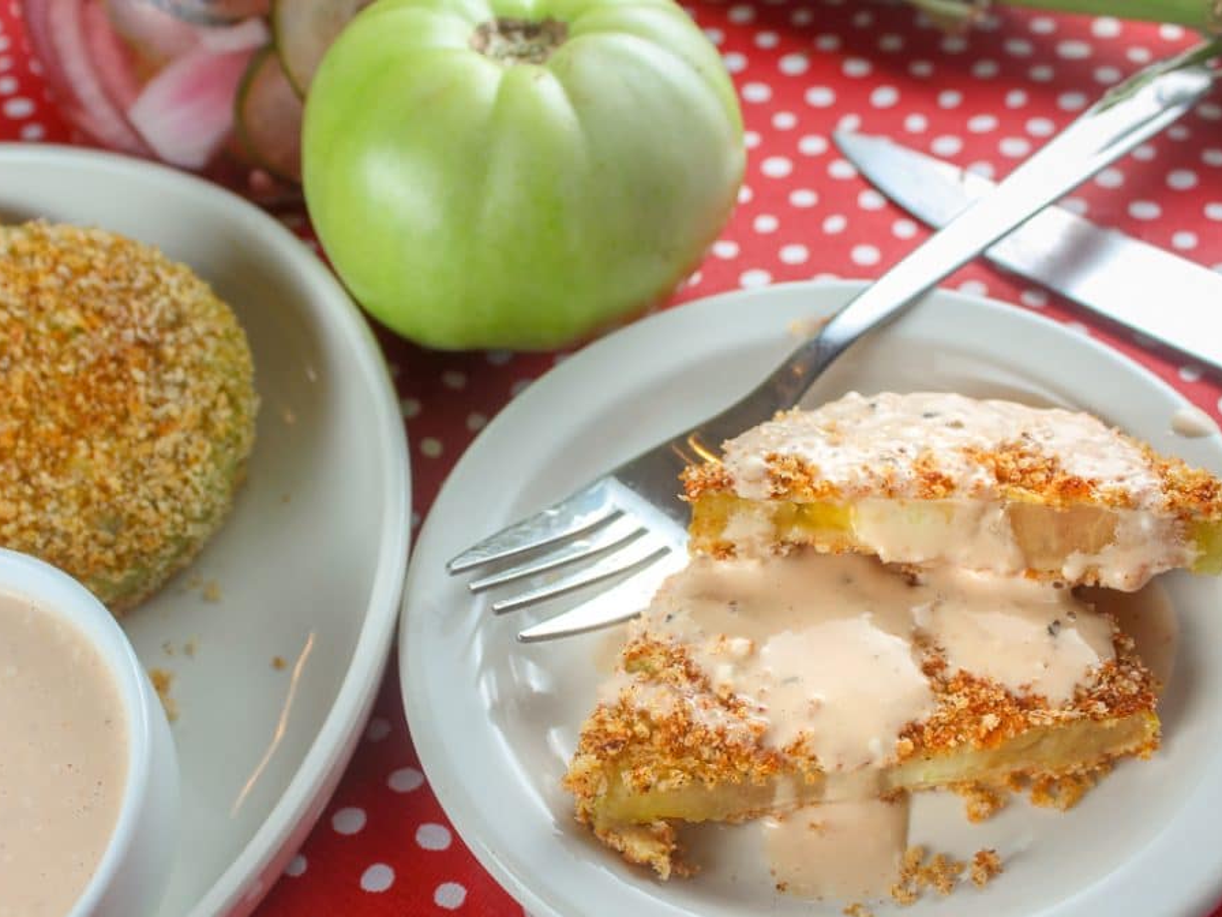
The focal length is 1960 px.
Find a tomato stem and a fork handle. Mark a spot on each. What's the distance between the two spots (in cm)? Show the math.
Tomato stem: at (518, 40), depth ≈ 35.4 cm
Fork handle: at (975, 232), depth ≈ 35.7 cm
Difference in the image plane ≈ 9.0 cm
Depth difference = 35.7 - 35.4 = 0.3 cm
Straight-line distance = √(difference in the image plane² + depth difference²) = √(9.0² + 0.3²) = 9.0 cm
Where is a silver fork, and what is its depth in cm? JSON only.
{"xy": [653, 487], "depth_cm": 33.8}
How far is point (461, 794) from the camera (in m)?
0.299
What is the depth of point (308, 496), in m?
0.366
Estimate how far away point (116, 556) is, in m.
0.341
